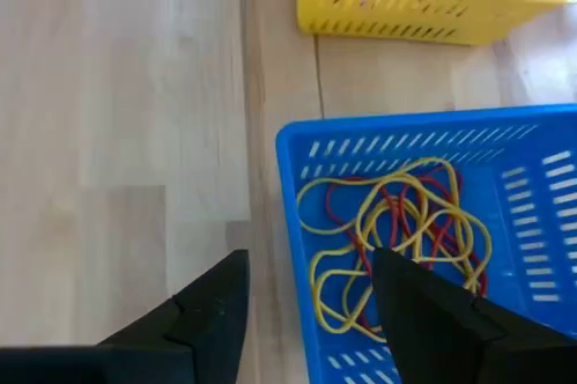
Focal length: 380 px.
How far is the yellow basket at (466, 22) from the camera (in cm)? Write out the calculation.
Actual size ~ 12.7 cm
Edge pixels: (298, 22), (524, 22)
Apparent size = 524 - 298 = 226 px
Distance = focal length * actual size / apparent size = 380 * 12.7 / 226 = 21.4 cm
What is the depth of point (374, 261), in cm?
11.1
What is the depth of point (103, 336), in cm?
18.0
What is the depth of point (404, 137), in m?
0.173
